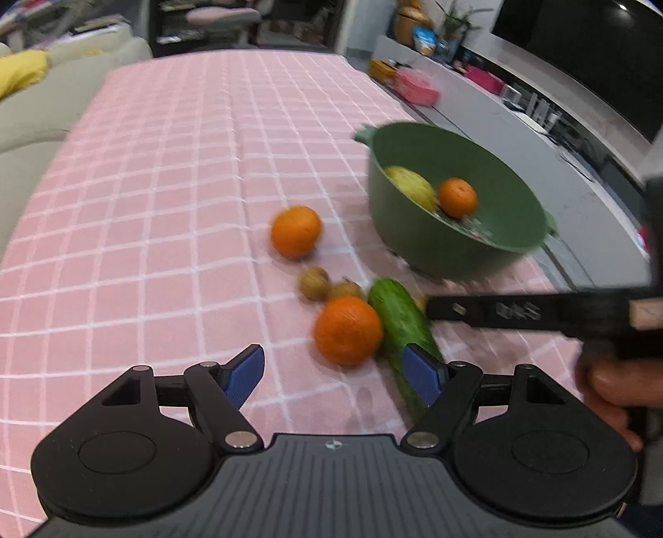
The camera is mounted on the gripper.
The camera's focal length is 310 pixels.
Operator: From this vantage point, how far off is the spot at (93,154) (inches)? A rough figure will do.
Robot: It's 12 inches away.
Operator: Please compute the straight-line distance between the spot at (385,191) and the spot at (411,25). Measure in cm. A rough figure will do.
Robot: Looks like 245 centimeters.
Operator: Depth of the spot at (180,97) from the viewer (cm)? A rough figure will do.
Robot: Approximately 43 centimeters.
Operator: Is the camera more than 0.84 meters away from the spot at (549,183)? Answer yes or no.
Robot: Yes
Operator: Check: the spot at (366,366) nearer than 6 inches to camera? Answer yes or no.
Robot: No
